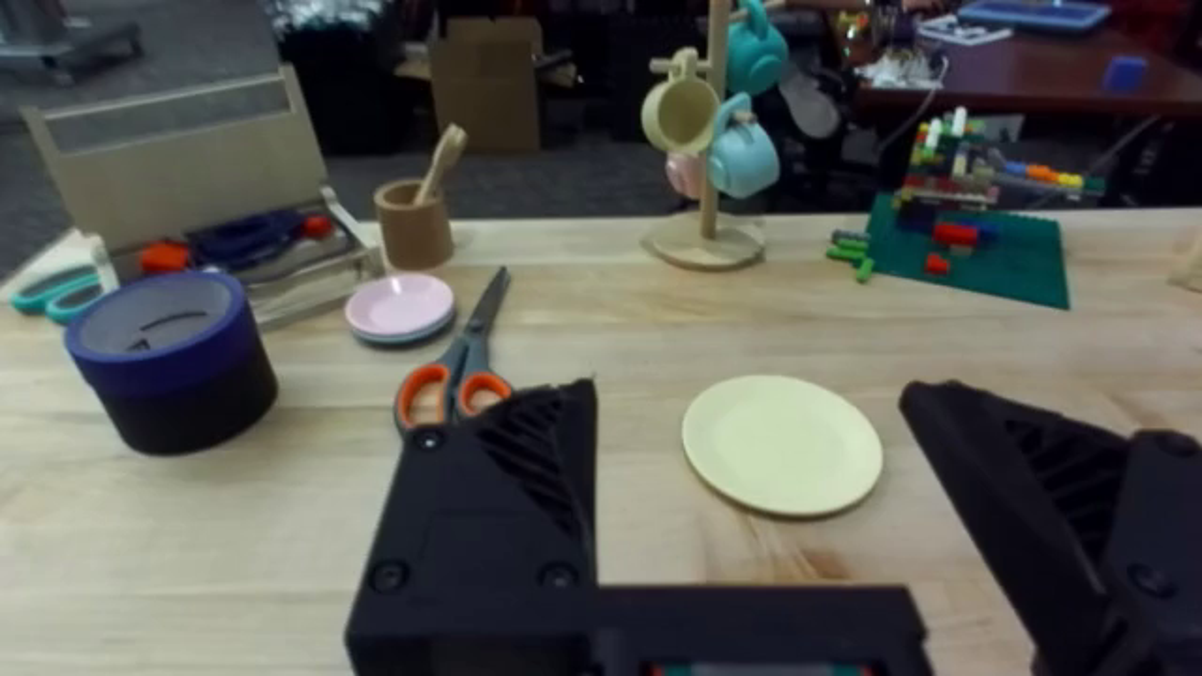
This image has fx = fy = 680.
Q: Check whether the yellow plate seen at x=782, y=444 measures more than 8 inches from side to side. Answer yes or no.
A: No.
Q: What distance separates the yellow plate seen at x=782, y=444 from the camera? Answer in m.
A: 0.410 metres.
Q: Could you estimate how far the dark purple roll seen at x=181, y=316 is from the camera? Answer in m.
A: 0.450 metres.
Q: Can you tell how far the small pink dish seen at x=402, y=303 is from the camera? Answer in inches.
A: 20.8 inches.
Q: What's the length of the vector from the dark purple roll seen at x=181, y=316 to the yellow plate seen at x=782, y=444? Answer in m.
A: 0.395 metres.
